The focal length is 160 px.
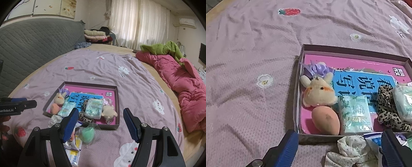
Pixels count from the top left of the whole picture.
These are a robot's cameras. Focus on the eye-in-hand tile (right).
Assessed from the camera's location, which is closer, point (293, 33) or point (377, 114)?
point (377, 114)

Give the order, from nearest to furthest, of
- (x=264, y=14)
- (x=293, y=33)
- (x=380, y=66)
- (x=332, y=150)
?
1. (x=332, y=150)
2. (x=380, y=66)
3. (x=293, y=33)
4. (x=264, y=14)

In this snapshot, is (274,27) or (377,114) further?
(274,27)

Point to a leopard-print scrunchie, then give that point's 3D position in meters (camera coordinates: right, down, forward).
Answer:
(389, 110), at (0.153, 0.053, 0.266)

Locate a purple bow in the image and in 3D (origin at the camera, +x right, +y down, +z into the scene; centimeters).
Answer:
[322, 71], at (2.7, -2.4, 30.4)

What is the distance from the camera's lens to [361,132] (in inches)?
9.00

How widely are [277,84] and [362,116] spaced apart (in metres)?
0.18

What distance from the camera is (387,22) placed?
20.90 inches

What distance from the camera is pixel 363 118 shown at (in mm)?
242

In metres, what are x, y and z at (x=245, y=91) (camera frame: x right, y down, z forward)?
(-0.129, 0.015, 0.294)

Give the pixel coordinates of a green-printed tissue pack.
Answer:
(356,114)

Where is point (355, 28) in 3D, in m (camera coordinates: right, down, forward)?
(0.144, -0.180, 0.463)

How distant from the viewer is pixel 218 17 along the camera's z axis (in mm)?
451

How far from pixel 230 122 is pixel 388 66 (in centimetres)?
39.8

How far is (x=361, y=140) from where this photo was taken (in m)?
0.21

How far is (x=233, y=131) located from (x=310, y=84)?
0.527 feet

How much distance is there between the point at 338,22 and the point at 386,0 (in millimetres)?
497

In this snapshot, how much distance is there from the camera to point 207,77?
0.29 m

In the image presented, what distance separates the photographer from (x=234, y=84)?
296 mm

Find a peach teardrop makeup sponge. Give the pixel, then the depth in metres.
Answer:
(324, 119), 0.228 metres

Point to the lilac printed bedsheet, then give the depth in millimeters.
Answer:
[228, 91], 287 millimeters

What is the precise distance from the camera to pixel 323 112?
0.23 metres
